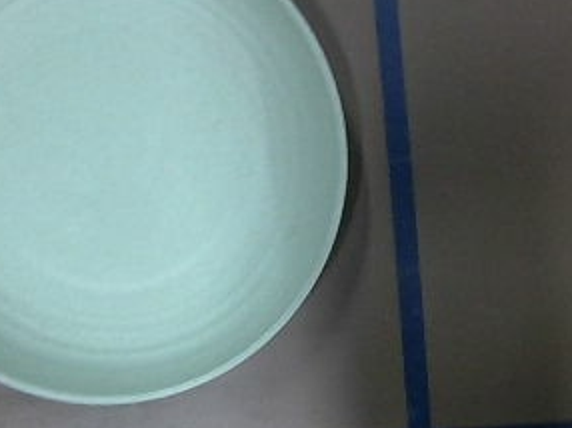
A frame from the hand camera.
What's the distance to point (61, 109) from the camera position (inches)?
Relative to the camera, point (61, 109) sits at a depth of 15.5 inches.
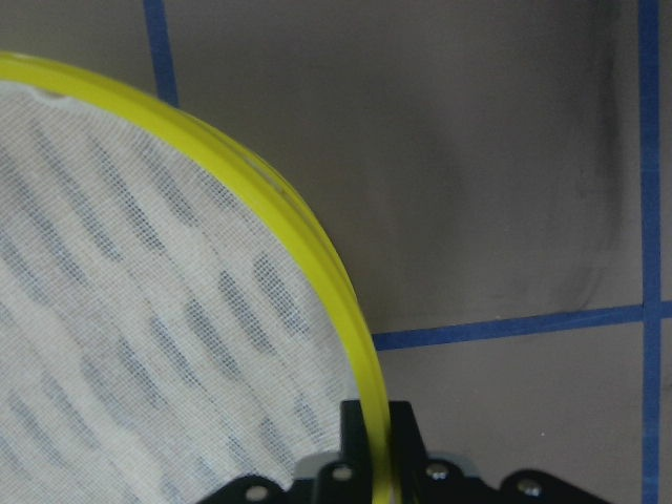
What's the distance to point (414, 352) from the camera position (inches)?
Relative to the camera, point (414, 352) sits at a depth of 10.5 inches.
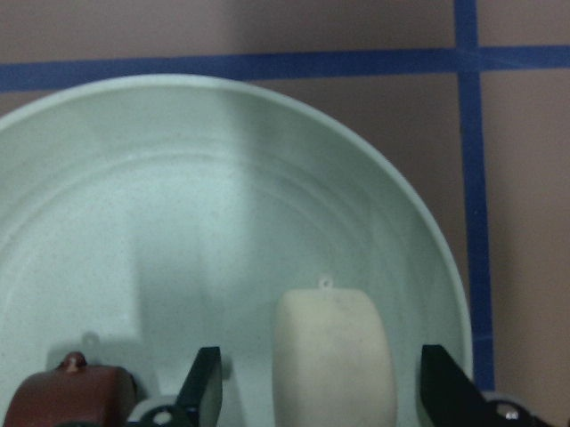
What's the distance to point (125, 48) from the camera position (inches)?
Relative to the camera, point (125, 48) sits at a depth of 5.8 inches.
